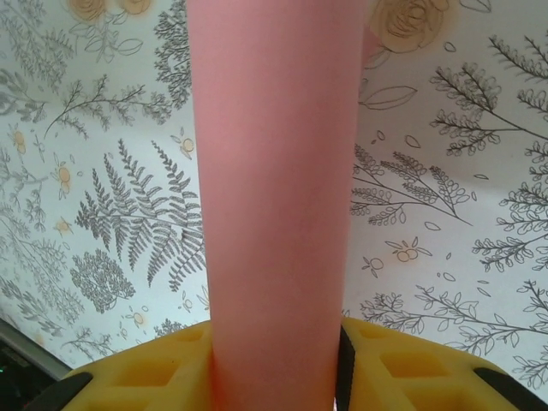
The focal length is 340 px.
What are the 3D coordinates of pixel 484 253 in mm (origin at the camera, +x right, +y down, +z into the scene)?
(85, 20, 136)

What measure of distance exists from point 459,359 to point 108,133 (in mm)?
226

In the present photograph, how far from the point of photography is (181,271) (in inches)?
8.58

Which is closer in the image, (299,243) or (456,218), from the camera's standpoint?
(299,243)

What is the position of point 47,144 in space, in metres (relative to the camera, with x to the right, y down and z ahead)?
(-0.174, -0.046, 0.252)

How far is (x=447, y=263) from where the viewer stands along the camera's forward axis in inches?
5.64

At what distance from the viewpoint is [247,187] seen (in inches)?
2.56

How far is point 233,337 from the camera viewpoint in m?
0.075

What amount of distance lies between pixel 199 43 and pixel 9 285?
1.284 ft

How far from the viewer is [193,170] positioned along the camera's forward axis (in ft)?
0.635

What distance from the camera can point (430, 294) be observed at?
0.491 feet

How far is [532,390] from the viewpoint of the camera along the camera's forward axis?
0.140 m

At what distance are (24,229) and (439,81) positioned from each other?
13.51 inches

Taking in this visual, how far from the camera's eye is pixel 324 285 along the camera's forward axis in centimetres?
7.4

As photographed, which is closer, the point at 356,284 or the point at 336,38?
the point at 336,38

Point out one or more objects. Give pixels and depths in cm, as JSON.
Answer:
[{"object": "curved paper", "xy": [274, 171], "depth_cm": 6.3}]

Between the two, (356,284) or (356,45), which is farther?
(356,284)

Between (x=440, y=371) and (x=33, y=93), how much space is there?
301 millimetres
